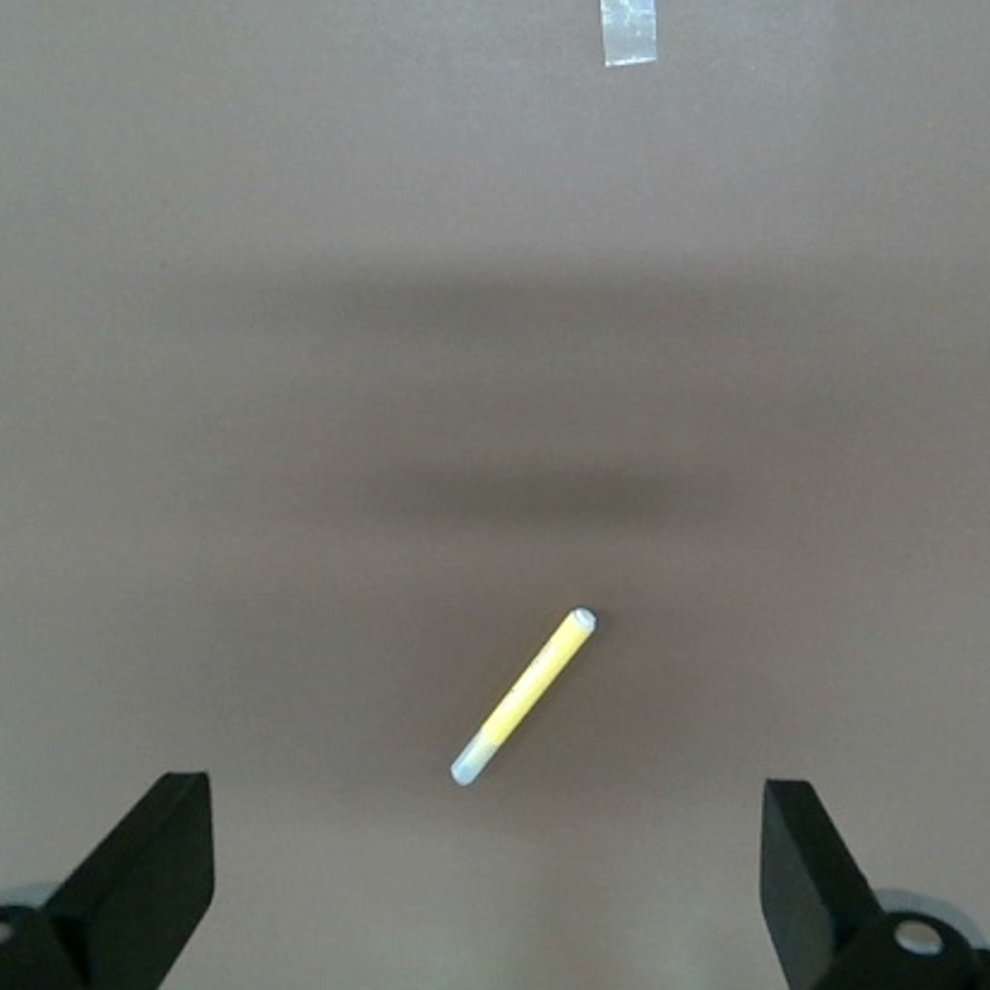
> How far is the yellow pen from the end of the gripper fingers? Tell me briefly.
About 37.0 cm.
